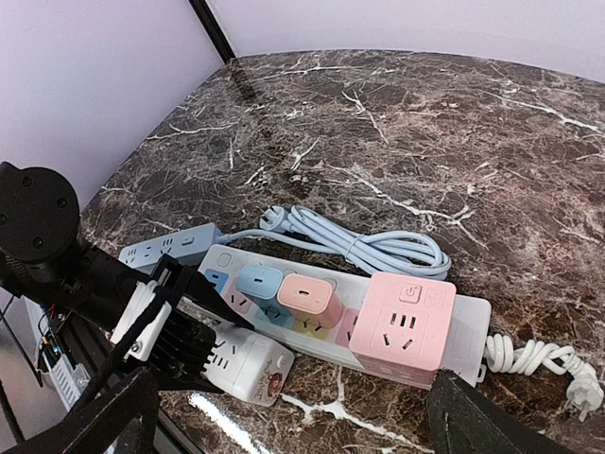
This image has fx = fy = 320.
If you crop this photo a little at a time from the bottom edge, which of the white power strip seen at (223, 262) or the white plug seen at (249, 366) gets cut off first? the white plug
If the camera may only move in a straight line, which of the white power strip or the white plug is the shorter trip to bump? the white plug
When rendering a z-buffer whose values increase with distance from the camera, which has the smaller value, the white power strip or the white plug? the white plug
